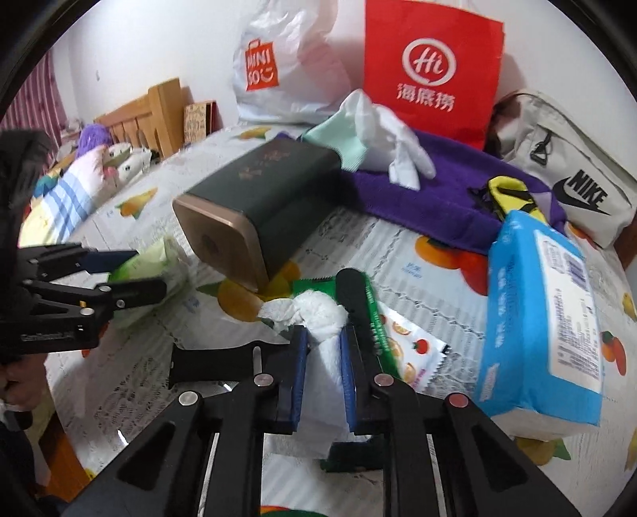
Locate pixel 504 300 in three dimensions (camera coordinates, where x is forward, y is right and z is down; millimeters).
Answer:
(128, 119, 20)

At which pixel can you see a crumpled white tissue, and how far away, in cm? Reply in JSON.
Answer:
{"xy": [319, 318], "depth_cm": 11.7}

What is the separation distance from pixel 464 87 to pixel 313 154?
30.1 centimetres

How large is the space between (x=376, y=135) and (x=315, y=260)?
162mm

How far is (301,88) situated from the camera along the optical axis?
33.0cm

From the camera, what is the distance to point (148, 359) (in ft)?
0.429

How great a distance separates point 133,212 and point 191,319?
0.209m

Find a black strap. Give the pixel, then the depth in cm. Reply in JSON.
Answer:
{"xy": [354, 294], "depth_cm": 15.8}

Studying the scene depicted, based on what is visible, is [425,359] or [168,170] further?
[168,170]

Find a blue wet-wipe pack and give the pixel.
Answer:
(546, 318)

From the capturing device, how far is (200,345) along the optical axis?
142 millimetres

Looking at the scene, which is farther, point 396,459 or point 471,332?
point 471,332

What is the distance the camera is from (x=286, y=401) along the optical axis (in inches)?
2.60

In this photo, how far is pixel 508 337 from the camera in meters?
0.106

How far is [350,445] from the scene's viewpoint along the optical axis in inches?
3.52

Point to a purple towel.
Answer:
(438, 195)

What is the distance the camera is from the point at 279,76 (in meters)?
0.310

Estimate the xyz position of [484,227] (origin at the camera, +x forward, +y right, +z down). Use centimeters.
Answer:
(17.6, 13.9, -3.7)

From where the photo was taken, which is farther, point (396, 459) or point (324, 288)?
point (324, 288)

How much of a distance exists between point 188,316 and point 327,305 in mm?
105

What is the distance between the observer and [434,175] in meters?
0.252
